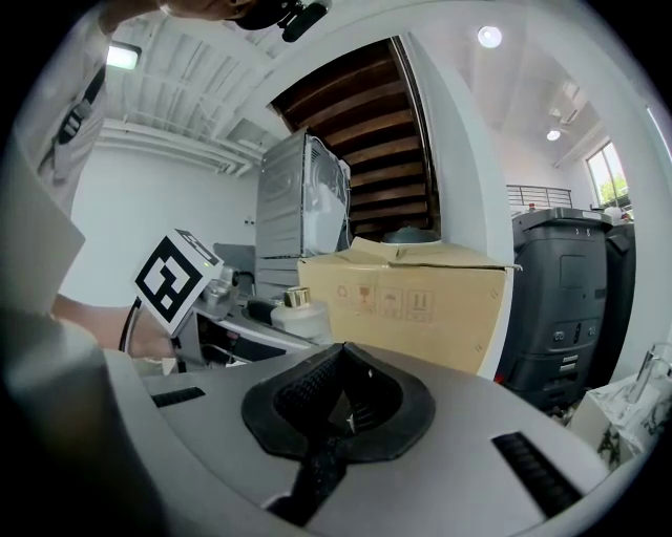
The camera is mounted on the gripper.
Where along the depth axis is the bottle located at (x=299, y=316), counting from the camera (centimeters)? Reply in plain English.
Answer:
The photo places the bottle located at (x=299, y=316) at a depth of 14.8cm.
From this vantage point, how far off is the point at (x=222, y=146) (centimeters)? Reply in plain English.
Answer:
The range from the camera to the point at (x=222, y=146) is 149.2cm.
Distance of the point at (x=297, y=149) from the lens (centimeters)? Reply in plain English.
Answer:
Along the camera's viewing axis, the point at (x=297, y=149) is 83.1cm out.
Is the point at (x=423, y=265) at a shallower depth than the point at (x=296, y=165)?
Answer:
yes
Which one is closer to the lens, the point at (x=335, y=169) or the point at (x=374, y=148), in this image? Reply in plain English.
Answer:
Of the point at (x=335, y=169) and the point at (x=374, y=148), the shallower in depth is the point at (x=335, y=169).
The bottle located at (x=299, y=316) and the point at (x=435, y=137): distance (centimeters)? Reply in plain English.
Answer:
Measured in 3D, the distance from the bottle located at (x=299, y=316) to the point at (x=435, y=137) is 193.7cm.
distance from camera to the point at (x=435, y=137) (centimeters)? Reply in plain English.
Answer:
From the viewpoint of this photo, the point at (x=435, y=137) is 116.8cm away.
